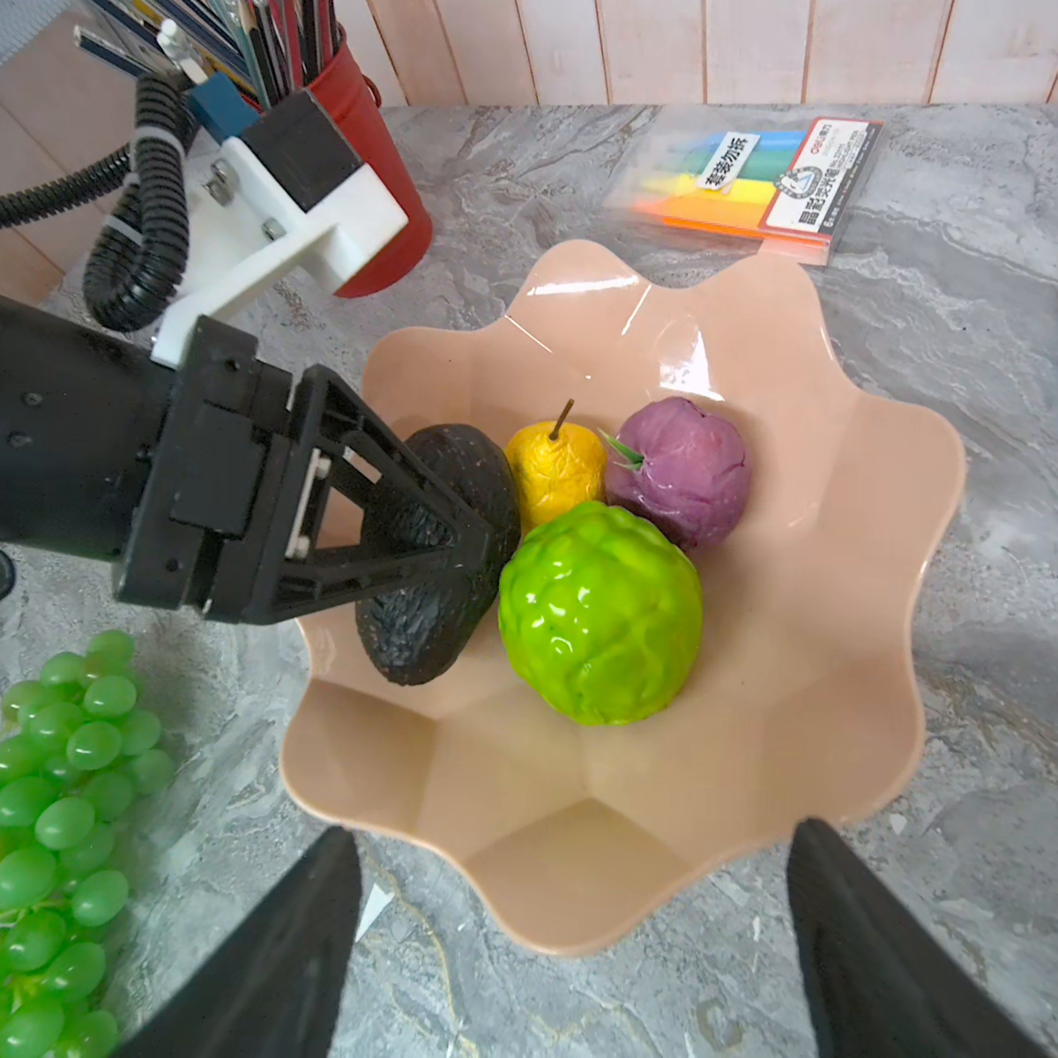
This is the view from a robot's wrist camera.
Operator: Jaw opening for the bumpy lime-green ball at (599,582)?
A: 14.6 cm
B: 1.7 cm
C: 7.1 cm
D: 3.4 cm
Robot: C
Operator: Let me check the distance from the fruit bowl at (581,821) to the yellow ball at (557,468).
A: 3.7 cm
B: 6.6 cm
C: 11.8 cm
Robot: C
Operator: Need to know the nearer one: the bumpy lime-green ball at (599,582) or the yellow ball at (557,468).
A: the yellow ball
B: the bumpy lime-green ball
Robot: B
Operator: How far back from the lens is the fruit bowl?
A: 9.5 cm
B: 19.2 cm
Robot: B
